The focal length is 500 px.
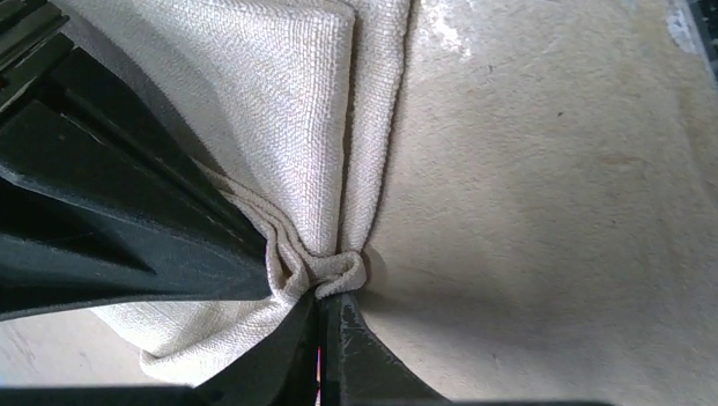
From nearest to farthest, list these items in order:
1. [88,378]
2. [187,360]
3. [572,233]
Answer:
[572,233] < [187,360] < [88,378]

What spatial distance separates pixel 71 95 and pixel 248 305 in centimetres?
7.9

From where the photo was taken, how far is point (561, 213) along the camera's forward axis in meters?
0.102

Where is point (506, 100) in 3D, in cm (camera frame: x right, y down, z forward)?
(2.9, -2.0, 9.8)

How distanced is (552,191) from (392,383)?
0.051 meters

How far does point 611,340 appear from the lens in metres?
0.108

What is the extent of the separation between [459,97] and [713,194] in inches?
1.91

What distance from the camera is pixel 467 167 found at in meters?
0.109

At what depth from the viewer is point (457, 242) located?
0.392ft

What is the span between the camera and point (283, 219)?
0.449 feet

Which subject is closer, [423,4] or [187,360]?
[423,4]

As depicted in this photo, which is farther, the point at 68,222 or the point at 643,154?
the point at 68,222

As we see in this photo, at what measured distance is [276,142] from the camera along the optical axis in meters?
0.124

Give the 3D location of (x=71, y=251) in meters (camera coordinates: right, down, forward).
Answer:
(-0.071, 0.012, 0.121)

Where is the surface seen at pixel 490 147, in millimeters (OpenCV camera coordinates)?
(28, -12, 104)

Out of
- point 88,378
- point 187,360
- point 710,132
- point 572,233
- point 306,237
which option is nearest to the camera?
point 710,132

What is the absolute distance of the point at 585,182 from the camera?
0.097 m

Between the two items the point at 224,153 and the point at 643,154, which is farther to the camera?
the point at 224,153

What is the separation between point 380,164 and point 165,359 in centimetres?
12.0

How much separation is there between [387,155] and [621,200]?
0.051m

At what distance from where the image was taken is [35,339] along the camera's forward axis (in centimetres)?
38.3

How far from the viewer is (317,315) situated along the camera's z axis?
0.419 ft
